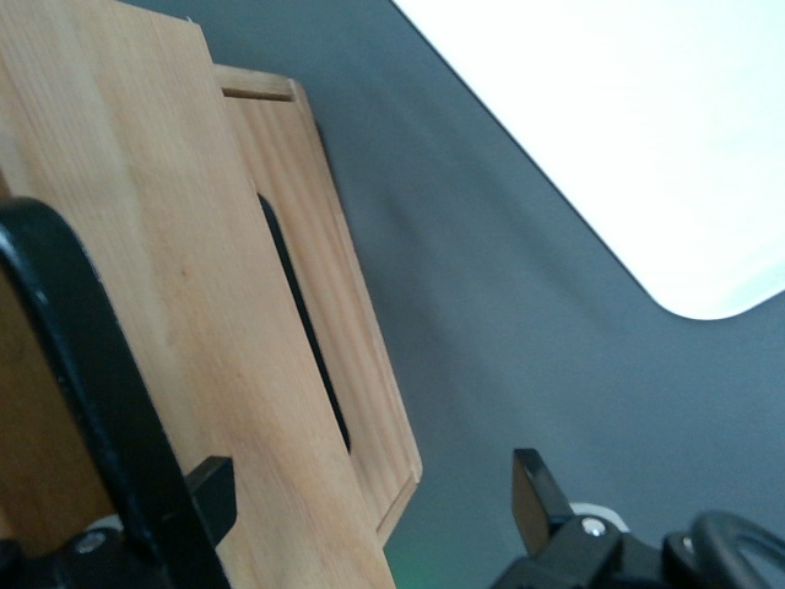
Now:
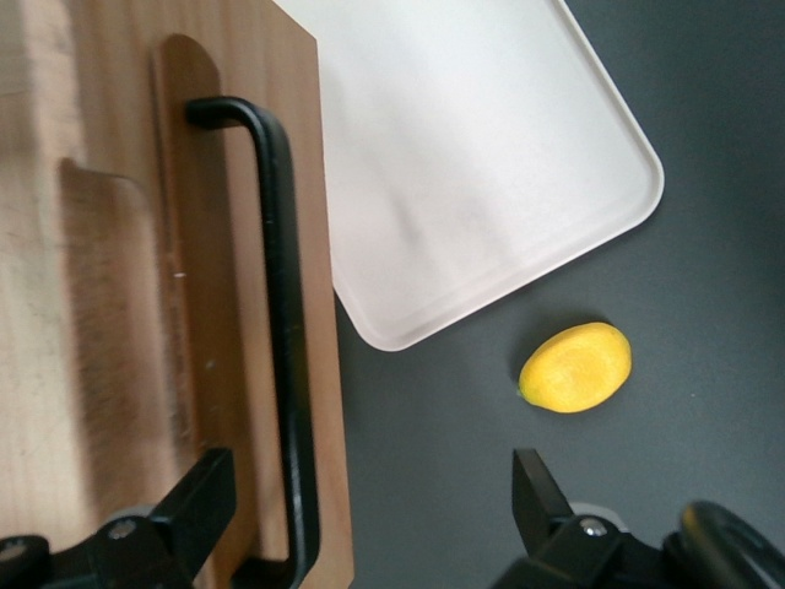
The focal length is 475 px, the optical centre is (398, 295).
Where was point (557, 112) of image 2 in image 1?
out of view
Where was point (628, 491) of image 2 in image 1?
out of view
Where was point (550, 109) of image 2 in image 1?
out of view
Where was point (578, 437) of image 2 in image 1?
out of view
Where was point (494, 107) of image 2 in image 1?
out of view
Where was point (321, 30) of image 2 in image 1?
out of view
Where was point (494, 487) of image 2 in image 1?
out of view
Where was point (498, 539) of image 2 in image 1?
out of view
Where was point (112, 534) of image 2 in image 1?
on the gripper
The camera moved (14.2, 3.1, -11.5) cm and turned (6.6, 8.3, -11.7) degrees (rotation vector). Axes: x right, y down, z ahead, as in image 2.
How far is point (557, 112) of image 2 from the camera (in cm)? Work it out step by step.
Same point in image 1: out of view, so can't triangulate
Depth by eye ≈ 35.6 cm
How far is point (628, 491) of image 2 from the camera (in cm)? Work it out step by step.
Same point in image 1: out of view, so can't triangulate
Depth by eye ≈ 37.5 cm
